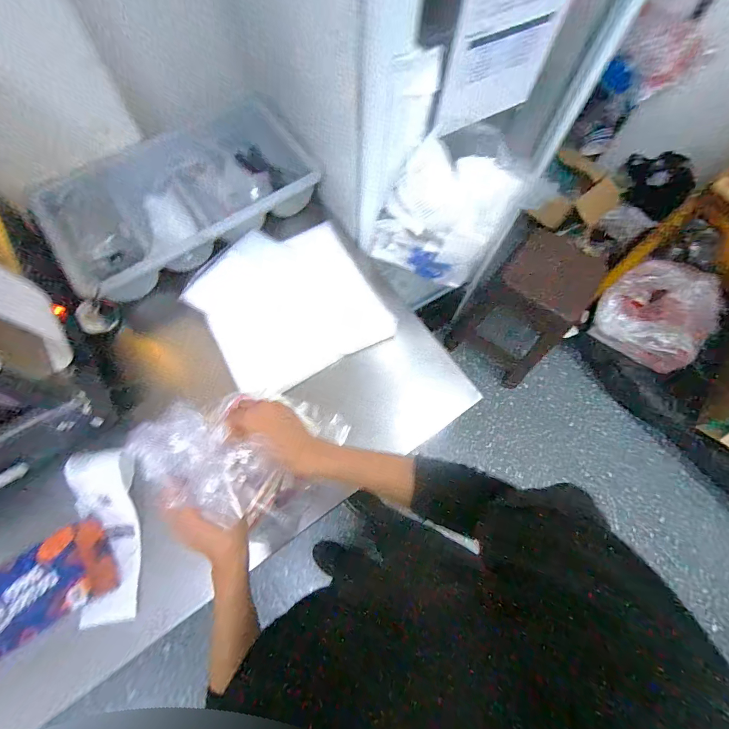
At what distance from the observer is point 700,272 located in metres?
1.315

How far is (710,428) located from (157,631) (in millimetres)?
1748

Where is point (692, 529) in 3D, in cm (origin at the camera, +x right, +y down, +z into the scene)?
(125.1, 62.7, 138.2)

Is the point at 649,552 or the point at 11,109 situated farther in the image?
the point at 649,552

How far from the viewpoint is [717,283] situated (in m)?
1.295

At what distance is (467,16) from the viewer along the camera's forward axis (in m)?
0.455

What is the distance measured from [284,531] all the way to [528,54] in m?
0.832

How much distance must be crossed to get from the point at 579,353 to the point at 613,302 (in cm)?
23.7

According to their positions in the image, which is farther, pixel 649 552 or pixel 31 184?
pixel 649 552

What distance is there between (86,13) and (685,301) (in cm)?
181.0

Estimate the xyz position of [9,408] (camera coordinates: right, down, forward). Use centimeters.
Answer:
(-42.7, 5.3, 43.7)

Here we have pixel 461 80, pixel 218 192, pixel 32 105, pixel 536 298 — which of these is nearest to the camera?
pixel 461 80

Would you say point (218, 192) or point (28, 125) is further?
point (218, 192)

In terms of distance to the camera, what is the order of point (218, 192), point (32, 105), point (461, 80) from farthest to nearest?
1. point (218, 192)
2. point (32, 105)
3. point (461, 80)

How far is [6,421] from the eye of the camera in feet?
1.479

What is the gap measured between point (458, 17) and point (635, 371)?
138.9 centimetres

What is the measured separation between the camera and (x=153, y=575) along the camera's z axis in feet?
1.810

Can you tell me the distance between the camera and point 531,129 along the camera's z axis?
80.3 cm

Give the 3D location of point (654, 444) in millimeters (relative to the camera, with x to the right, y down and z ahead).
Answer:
(1147, 315, 1434)

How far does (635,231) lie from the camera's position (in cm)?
152.2

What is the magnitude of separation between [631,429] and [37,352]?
1.789m

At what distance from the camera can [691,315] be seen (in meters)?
1.322

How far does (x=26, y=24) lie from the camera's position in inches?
21.11
